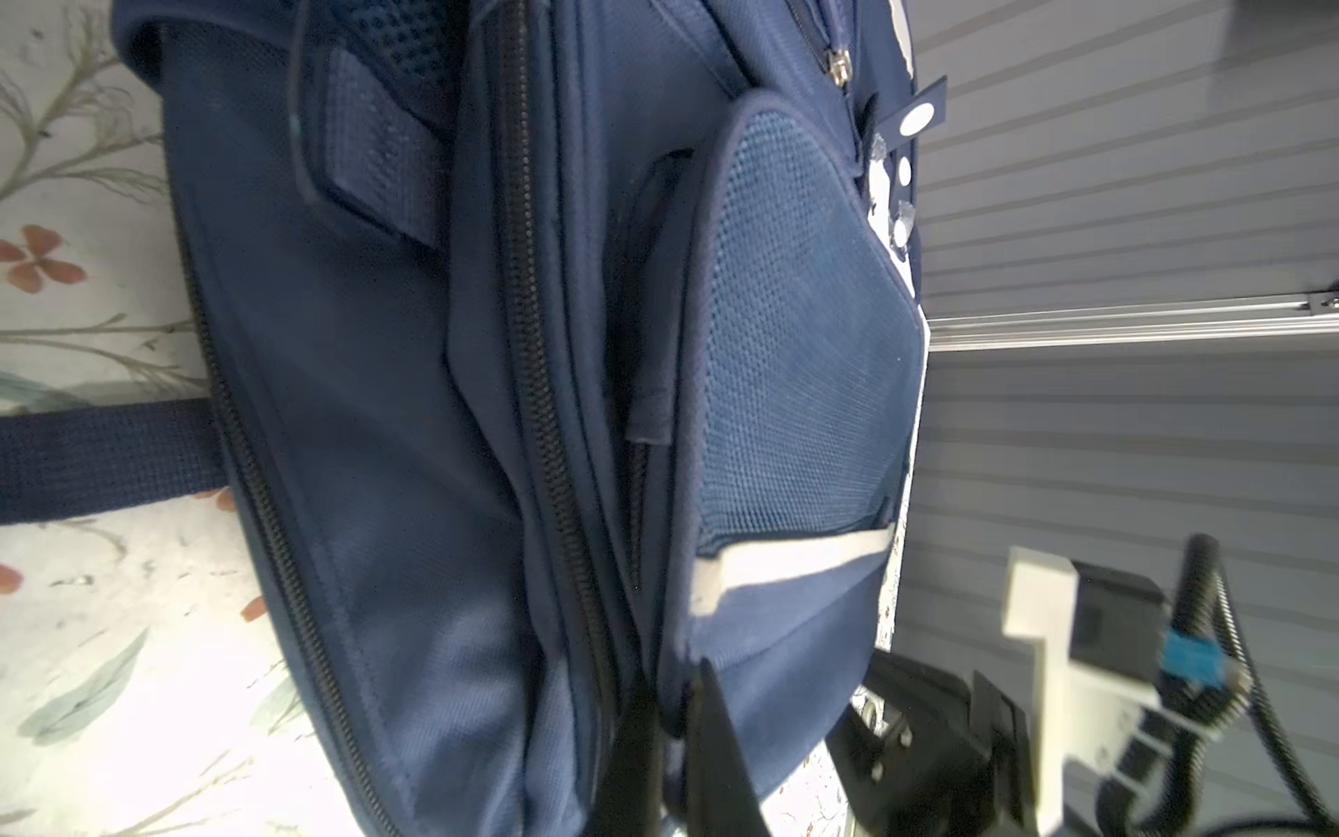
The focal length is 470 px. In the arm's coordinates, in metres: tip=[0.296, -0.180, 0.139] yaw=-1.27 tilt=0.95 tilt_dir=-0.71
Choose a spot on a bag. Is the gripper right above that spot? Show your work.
Bag: pixel (551, 263)
Where the gripper would land: (589, 652)
Gap right in the picture: about -0.019 m
Gap up in the picture: about 0.077 m
Picture right, in the arm's axes = (cos(yaw), sin(yaw)) = (cos(-1.27), sin(-1.27)) = (0.296, -0.955)
Picture up, in the arm's axes = (-sin(yaw), cos(yaw)) = (0.955, 0.296)
Move = gap right * picture right + gap up * picture up = -0.019 * (0.296, -0.955) + 0.077 * (0.955, 0.296) = (0.068, 0.041) m
Goal = tip + move = (0.296, -0.180) + (0.068, 0.041) = (0.364, -0.139) m
Distance to move = sqrt(0.068^2 + 0.041^2) = 0.079 m
Lined up (within 0.02 m)? 0.079 >= 0.02, so no
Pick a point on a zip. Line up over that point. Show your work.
Zip: pixel (518, 164)
Where the gripper would land: (589, 652)
Gap right in the picture: about -0.025 m
Gap up in the picture: about 0.092 m
Picture right, in the arm's axes = (cos(yaw), sin(yaw)) = (cos(-1.27), sin(-1.27)) = (0.296, -0.955)
Picture up, in the arm's axes = (-sin(yaw), cos(yaw)) = (0.955, 0.296)
Move = gap right * picture right + gap up * picture up = -0.025 * (0.296, -0.955) + 0.092 * (0.955, 0.296) = (0.080, 0.051) m
Goal = tip + move = (0.296, -0.180) + (0.080, 0.051) = (0.376, -0.129) m
Distance to move = sqrt(0.080^2 + 0.051^2) = 0.095 m
Lined up before moving (within 0.02 m)? 0.095 >= 0.02, so no
